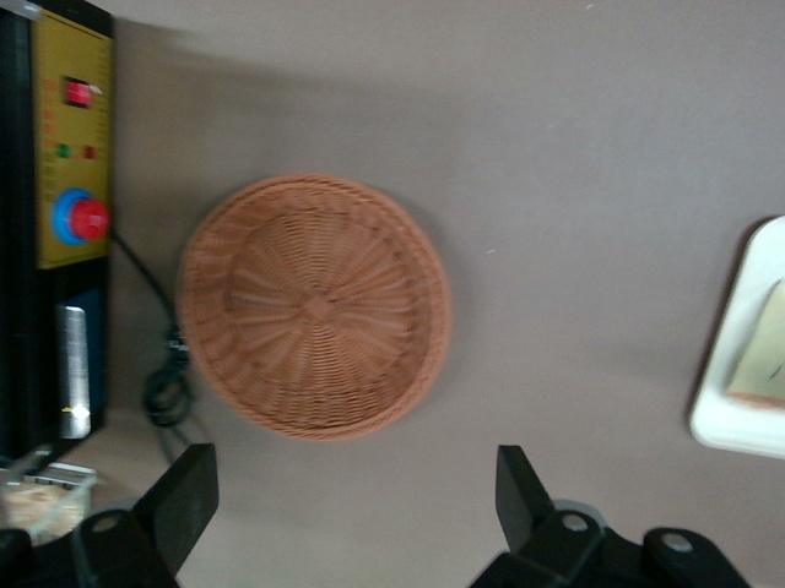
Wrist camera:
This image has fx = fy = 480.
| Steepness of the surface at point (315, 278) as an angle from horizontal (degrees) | 3 |
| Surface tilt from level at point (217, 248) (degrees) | 60 |
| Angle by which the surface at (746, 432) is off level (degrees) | 2 |
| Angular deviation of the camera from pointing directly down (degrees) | 15 |
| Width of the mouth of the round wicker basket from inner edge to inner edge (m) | 0.274 |
